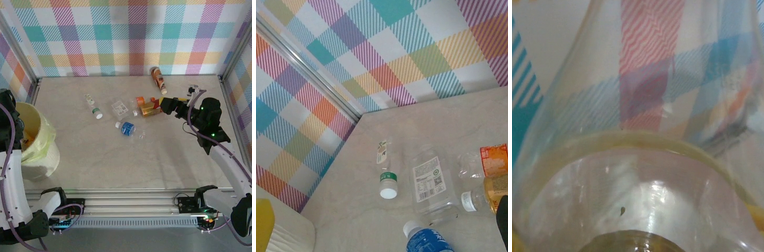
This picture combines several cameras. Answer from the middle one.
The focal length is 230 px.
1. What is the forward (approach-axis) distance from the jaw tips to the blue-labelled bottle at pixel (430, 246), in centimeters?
About 14.6 centimeters.
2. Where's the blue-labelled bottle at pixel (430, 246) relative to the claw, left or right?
Right.
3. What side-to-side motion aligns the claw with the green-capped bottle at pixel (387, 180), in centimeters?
1.0 centimeters right.
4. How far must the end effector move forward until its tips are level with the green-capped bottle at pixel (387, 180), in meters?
About 0.333 meters.
